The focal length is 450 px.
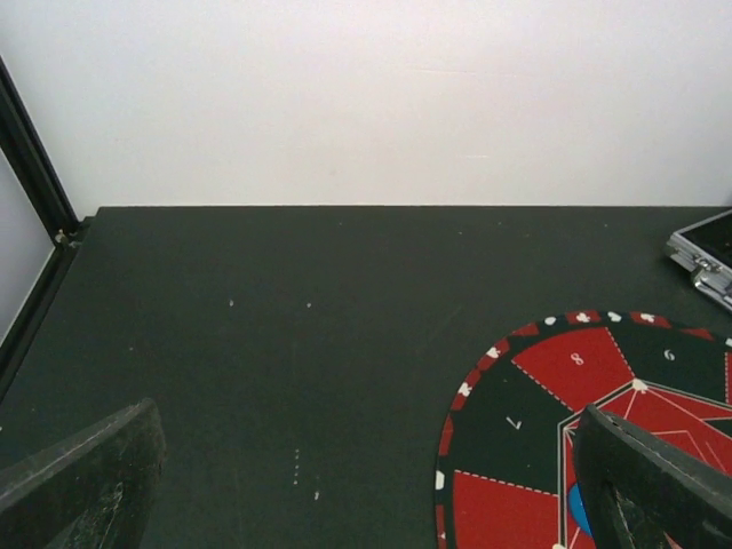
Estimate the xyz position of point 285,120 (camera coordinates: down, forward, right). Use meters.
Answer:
(-0.189, 0.539, -0.099)

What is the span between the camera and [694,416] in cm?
43.7

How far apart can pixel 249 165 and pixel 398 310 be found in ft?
0.881

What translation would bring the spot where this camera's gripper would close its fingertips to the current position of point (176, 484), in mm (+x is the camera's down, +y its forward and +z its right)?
(133, 260, -154)

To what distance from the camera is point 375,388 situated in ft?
1.416

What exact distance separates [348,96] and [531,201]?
1.051ft

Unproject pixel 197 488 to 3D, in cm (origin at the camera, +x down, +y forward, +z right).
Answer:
(16.8, 35.4, -13.6)

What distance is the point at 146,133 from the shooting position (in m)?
0.529

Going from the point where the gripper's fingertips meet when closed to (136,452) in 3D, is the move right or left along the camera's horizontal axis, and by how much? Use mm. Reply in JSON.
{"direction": "left", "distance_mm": 45}

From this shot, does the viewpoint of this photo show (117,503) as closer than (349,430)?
Yes

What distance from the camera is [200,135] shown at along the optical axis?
539 mm

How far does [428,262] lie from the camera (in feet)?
1.851

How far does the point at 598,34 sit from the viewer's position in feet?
1.680

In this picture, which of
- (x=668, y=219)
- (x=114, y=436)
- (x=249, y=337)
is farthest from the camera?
(x=668, y=219)

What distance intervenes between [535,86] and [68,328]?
59.5 centimetres

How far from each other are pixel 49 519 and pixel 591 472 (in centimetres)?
9.3

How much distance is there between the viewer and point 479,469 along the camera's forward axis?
383 mm

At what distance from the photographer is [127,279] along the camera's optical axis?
0.503 m

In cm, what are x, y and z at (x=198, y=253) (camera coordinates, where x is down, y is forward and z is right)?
(-3.0, 54.2, -20.5)

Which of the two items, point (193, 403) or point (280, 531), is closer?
point (280, 531)

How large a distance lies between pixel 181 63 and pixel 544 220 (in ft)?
1.682

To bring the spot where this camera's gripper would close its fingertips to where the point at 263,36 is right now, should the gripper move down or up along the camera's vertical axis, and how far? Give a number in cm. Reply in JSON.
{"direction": "up", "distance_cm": 29.0}

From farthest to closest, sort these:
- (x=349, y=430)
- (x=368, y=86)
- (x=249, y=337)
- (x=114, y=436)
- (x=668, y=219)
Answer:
(x=668, y=219)
(x=368, y=86)
(x=249, y=337)
(x=349, y=430)
(x=114, y=436)

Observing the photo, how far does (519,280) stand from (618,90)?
27.5 cm

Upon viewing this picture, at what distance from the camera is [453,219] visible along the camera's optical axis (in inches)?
24.95

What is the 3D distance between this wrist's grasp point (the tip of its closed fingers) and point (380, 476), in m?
0.308

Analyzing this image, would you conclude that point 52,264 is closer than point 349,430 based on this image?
No
